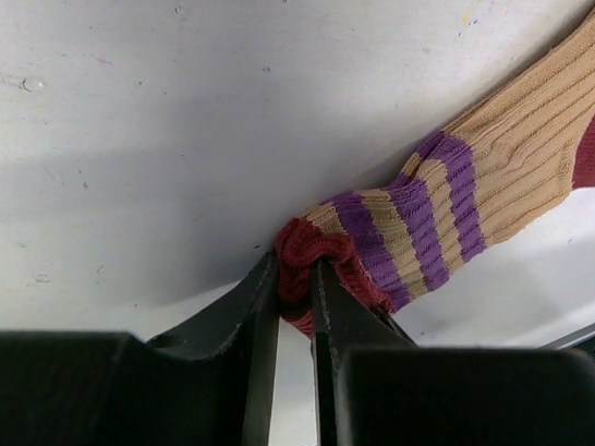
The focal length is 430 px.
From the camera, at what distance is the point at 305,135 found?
12.6cm

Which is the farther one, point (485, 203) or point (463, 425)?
point (485, 203)

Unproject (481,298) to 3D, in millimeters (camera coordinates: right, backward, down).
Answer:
(109, -250, 45)

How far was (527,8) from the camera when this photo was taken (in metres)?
0.13

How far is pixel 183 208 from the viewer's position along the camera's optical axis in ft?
0.41

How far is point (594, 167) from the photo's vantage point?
189 mm

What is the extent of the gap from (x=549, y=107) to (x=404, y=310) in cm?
11.5

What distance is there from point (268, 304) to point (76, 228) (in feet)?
0.18

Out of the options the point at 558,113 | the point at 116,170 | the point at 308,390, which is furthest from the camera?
the point at 308,390

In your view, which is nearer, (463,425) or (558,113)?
(463,425)

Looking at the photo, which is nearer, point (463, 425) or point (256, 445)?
point (463, 425)

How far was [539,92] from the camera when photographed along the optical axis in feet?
0.49

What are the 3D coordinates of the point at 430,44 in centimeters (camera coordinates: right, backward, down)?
(4.0, -12.5, -5.4)

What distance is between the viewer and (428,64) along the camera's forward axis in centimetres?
12.9

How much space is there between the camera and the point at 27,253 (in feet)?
0.37

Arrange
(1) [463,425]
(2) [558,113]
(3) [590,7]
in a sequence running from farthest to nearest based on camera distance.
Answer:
(2) [558,113] → (3) [590,7] → (1) [463,425]

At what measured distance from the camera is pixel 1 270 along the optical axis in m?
0.11

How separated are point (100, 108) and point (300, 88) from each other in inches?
1.98

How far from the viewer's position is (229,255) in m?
0.14

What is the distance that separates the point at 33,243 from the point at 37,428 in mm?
94

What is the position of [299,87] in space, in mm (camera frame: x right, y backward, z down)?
(0, -115, -37)

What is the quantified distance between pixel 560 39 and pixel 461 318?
6.46 inches

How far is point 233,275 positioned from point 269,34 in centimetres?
8.0
